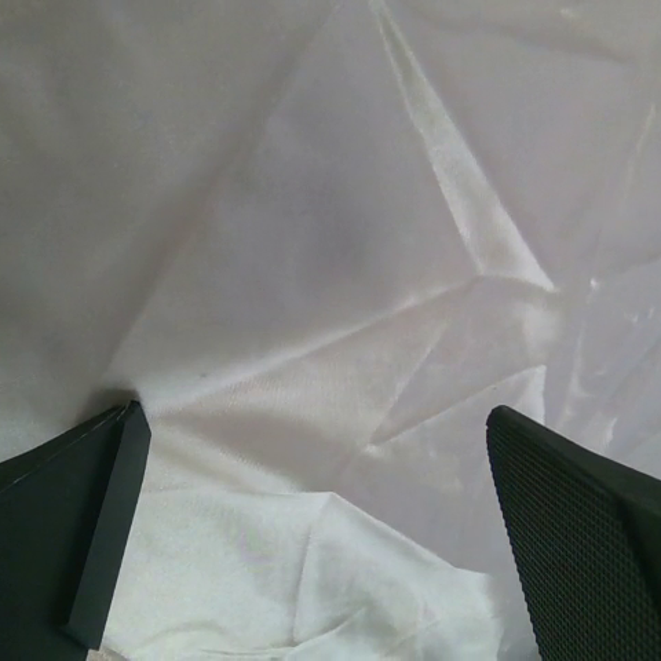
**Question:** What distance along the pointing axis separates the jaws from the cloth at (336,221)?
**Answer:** Around 4.2 centimeters to go.

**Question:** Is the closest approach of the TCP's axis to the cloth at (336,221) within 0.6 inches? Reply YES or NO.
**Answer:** NO

